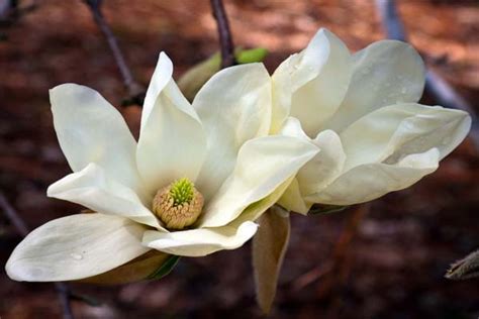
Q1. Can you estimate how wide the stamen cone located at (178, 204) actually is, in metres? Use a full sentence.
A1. In reality, the stamen cone located at (178, 204) is 0.019m wide.

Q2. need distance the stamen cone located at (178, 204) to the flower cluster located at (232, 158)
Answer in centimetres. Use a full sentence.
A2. From the stamen cone located at (178, 204) to the flower cluster located at (232, 158) it is 3.1cm.

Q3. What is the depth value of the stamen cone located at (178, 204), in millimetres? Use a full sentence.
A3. The z-distance from the camera to the stamen cone located at (178, 204) is 531mm.

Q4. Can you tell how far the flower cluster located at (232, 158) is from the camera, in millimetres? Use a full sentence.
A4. In this image, the depth of the flower cluster located at (232, 158) is roughly 543mm.

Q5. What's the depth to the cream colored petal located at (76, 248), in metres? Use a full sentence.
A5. From the viewpoint of this photo, the cream colored petal located at (76, 248) is 0.506m away.

